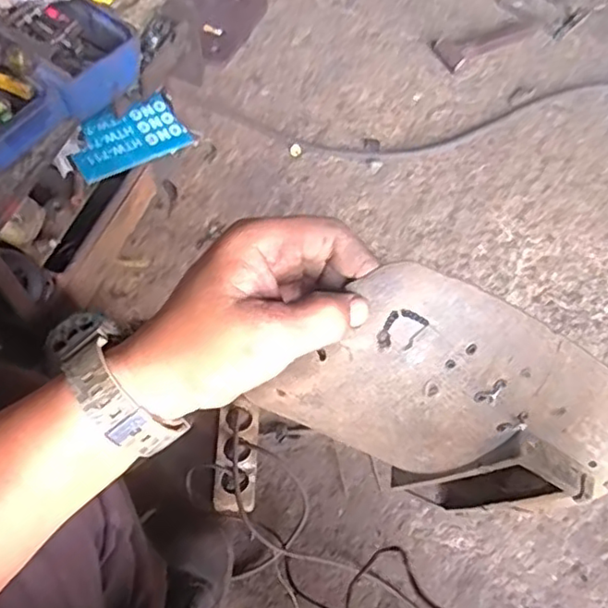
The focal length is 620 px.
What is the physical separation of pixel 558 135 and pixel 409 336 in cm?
104.4

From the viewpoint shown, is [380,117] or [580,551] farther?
[380,117]

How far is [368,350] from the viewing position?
1.058 feet

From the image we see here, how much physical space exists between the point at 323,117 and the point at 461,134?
0.260m

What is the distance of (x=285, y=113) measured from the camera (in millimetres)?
1213

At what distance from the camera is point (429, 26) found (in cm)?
135.4

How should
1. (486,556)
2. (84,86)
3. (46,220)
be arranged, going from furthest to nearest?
(46,220) > (486,556) > (84,86)

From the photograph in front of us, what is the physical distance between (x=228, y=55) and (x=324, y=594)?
100.5 cm

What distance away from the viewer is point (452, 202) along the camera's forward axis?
1.119m

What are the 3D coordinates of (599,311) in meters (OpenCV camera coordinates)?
(0.481, 0.017, 1.015)

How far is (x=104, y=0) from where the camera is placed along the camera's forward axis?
32.70 inches

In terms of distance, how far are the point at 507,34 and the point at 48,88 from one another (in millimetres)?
1004

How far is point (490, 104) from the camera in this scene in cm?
124.3

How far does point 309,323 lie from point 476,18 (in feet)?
4.236

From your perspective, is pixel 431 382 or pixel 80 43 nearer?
pixel 431 382

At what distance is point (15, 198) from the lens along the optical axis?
702 mm

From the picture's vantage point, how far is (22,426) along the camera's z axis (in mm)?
307

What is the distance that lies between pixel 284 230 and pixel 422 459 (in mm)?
178

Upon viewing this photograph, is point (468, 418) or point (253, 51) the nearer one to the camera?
point (468, 418)

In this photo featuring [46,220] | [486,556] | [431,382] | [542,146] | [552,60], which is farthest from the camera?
[552,60]

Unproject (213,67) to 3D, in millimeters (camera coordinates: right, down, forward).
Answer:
(-172, -443, 1250)

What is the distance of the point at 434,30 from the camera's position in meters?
1.344

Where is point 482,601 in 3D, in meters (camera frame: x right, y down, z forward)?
(0.237, 0.395, 0.784)
